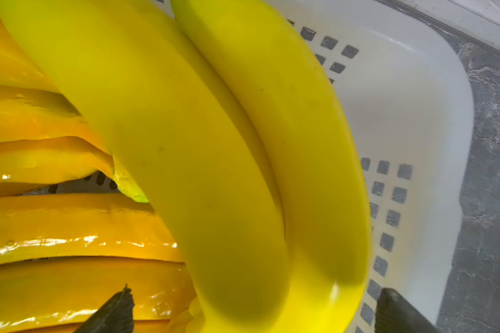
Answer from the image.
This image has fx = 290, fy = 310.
[request] Is the gripper's left side, from the camera's view, the side facing the yellow banana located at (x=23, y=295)?
[reply] yes
[request] Which side edge, right or left, could the yellow banana reach only after the longer sideways trip?
[reply] right
